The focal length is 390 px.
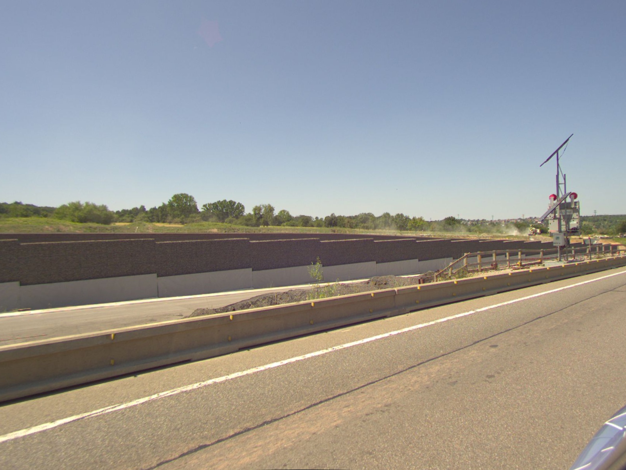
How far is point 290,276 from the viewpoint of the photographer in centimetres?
4452

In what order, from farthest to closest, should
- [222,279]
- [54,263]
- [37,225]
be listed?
1. [37,225]
2. [222,279]
3. [54,263]

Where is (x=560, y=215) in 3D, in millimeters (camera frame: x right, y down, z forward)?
(12529, -956, 19968)

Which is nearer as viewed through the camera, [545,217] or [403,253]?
[545,217]

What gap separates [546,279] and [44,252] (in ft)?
109

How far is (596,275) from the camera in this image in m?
14.7

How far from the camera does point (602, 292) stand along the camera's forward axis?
10062 millimetres

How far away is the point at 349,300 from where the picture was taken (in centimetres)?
1938

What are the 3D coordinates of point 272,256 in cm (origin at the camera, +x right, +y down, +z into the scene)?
(-460, 234, 4326)

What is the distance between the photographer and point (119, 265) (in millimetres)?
33184

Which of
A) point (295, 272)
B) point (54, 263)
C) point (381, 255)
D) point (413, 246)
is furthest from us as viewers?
point (413, 246)

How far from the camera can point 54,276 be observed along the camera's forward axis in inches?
1186

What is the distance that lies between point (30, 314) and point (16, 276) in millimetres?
6283

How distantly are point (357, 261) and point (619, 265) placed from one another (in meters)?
33.9

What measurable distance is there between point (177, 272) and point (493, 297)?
105 feet

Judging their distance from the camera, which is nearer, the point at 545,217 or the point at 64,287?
the point at 545,217

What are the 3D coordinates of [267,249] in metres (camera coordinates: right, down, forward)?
(-5.08, 1.52, 42.89)

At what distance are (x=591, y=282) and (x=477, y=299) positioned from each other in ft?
18.7

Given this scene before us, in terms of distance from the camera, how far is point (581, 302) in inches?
342

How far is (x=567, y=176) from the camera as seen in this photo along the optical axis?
64.0ft

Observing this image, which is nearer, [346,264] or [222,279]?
[222,279]

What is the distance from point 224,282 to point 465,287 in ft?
106

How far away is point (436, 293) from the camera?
881 centimetres
